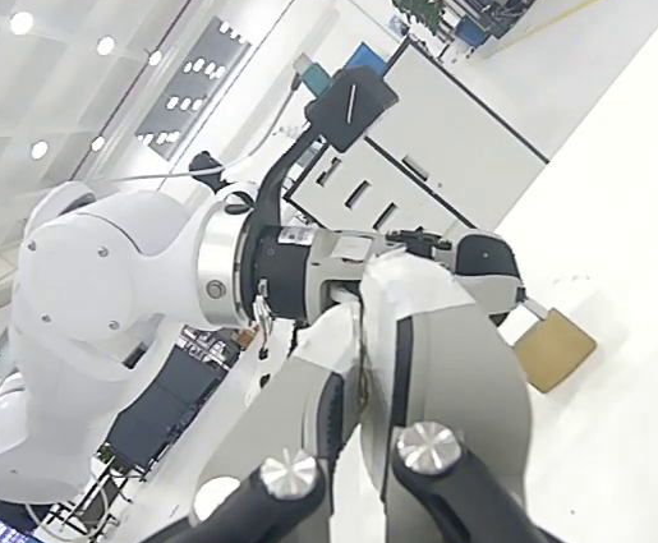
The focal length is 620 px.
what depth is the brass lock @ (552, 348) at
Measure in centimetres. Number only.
35.4
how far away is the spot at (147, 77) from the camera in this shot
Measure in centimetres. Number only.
638.2
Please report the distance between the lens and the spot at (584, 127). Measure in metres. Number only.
0.601
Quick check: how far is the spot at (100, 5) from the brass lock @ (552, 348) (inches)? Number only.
246.1
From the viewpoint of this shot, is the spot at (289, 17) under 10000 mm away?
Yep.
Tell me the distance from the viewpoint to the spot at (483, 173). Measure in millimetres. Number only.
2617
